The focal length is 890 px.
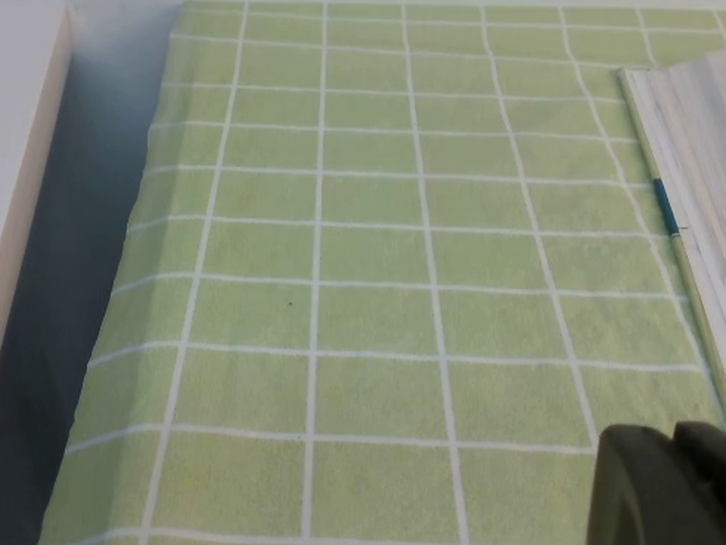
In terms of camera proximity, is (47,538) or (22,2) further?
(22,2)

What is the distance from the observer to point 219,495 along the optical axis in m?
0.296

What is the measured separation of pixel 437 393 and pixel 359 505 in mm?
59

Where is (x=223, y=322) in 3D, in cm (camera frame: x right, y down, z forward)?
(-5.7, 2.0, 35.9)

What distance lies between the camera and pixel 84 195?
0.688 meters

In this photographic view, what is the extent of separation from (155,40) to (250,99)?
0.482ft

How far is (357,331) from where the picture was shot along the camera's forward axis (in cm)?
35.9

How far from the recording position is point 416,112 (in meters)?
0.496

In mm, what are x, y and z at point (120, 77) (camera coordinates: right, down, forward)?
(-172, -138, 624)

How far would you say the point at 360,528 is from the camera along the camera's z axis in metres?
0.289

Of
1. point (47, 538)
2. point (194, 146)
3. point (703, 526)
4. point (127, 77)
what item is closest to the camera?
point (703, 526)

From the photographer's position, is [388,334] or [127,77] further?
[127,77]

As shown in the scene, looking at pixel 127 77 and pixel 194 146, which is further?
pixel 127 77

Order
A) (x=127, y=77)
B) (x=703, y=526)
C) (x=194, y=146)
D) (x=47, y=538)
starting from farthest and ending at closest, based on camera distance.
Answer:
(x=127, y=77)
(x=194, y=146)
(x=47, y=538)
(x=703, y=526)

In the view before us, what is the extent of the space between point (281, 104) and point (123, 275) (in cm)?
15.8

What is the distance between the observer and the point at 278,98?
1.645ft

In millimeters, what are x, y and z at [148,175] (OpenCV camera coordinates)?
(-108, -49, 444)

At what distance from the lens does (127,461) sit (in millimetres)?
305

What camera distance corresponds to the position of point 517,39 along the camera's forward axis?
0.571 meters

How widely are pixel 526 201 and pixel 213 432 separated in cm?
20.0

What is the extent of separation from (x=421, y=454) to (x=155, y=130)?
9.85 inches

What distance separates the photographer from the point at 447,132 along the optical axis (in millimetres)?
482

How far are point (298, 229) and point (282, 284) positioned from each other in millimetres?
39
